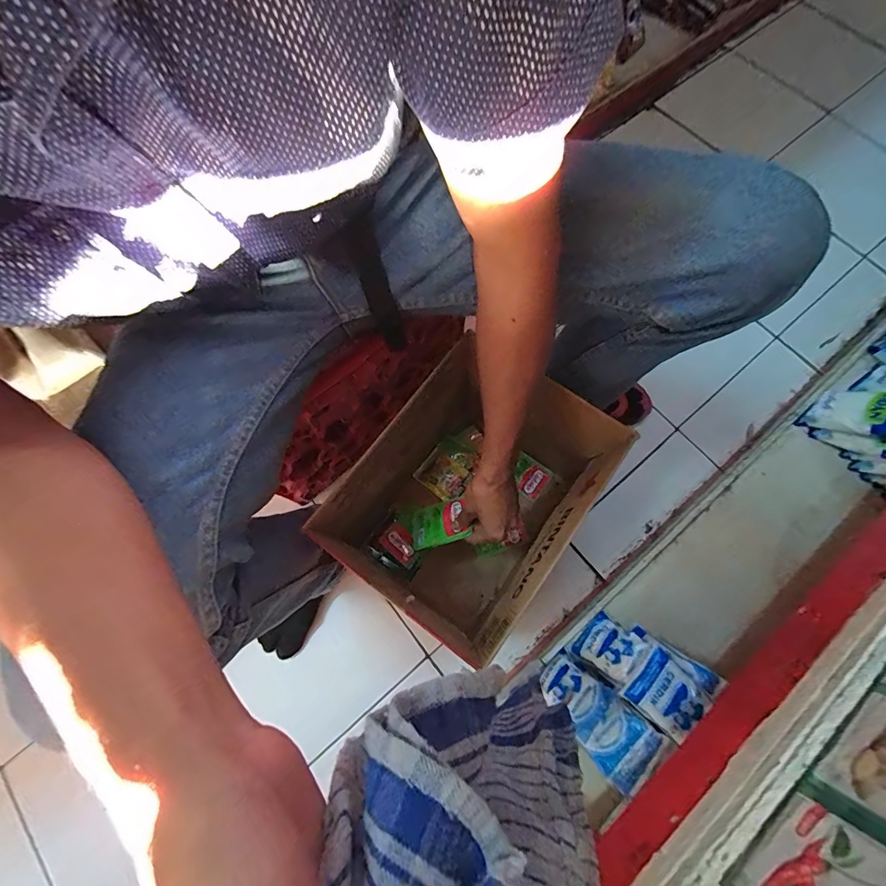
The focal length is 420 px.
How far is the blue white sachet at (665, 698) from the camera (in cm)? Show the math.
Edge pixels: (640, 666), (703, 716)
Physical size ≈ 10.0 cm
Apparent size = √((703 - 640)² + (716 - 666)²) = 80 px
Distance = focal length × physical size / apparent size = 420 × 10.0 / 80 = 52.5 cm
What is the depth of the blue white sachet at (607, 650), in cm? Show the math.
Edge pixels: (582, 628), (639, 671)
Physical size ≈ 10.0 cm
Apparent size = √((639 - 582)² + (671 - 628)²) = 71 px
Distance = focal length × physical size / apparent size = 420 × 10.0 / 71 = 59.2 cm
